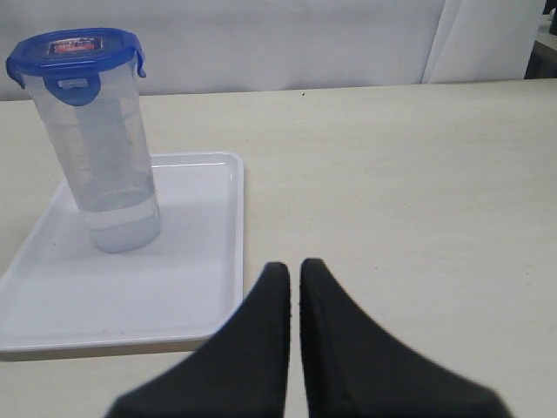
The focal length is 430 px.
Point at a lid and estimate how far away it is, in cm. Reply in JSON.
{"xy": [74, 52], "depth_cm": 29.3}
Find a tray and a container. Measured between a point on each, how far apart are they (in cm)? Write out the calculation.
Tray: pixel (72, 296), depth ≈ 34.8 cm
Container: pixel (78, 71), depth ≈ 28.0 cm
Gap in the image plane ≈ 16.6 cm
Depth gap = 34.8 - 28.0 = 6.8 cm
Total distance = √(gap in the image plane² + depth gap²) = √(16.6² + 6.8²) = 17.9 cm
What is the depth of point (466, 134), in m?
0.570
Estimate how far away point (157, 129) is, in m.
0.584
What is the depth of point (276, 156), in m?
0.525
